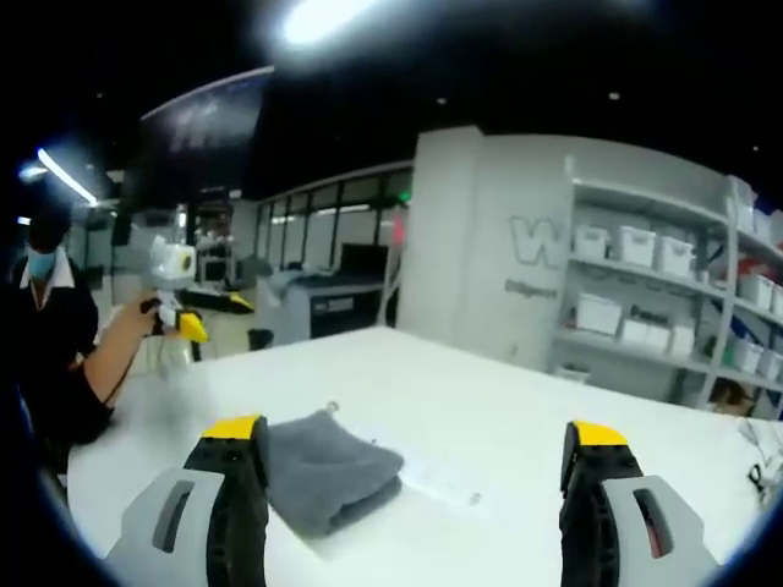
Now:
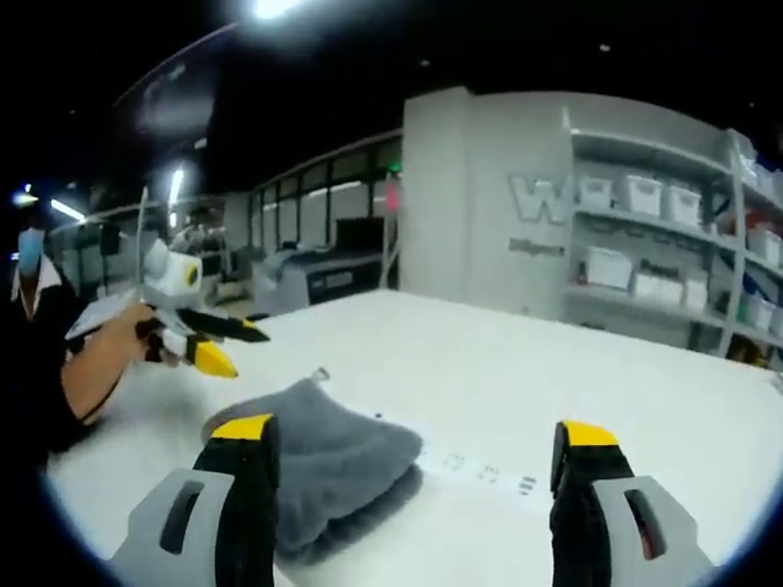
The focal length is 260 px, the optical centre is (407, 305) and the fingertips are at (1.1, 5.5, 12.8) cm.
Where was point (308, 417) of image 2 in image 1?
[318, 437]
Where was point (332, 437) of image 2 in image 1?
[332, 452]
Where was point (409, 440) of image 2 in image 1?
[395, 460]
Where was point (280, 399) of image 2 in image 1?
[299, 424]
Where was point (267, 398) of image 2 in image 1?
[288, 423]
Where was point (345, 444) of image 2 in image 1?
[341, 457]
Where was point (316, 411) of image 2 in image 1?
[325, 433]
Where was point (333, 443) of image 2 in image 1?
[333, 456]
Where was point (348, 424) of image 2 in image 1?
[346, 443]
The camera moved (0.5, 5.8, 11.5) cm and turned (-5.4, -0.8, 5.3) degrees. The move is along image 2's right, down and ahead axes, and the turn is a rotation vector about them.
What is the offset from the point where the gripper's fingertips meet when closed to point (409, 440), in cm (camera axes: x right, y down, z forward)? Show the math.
Match in image 1: (395, 460)
Lens distortion: too large to triangulate
Depth ≈ 22.4 cm
Right of the camera ≈ 0.2 cm
Down from the camera ≈ 12.9 cm
From the fingertips = (right, down, depth) - fingertips = (0.2, 12.9, 22.4) - (1.1, 5.5, 12.8) = (-0.9, 7.4, 9.6) cm
Between the fingers? no
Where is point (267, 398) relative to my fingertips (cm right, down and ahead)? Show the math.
Match in image 1: (288, 423)
Lens distortion: too large to triangulate
Depth ≈ 25.8 cm
Right of the camera ≈ -16.3 cm
Down from the camera ≈ 10.8 cm
From the fingertips = (right, down, depth) - fingertips = (-16.3, 10.8, 25.8) - (1.1, 5.5, 12.8) = (-17.4, 5.3, 13.0) cm
Between the fingers? no
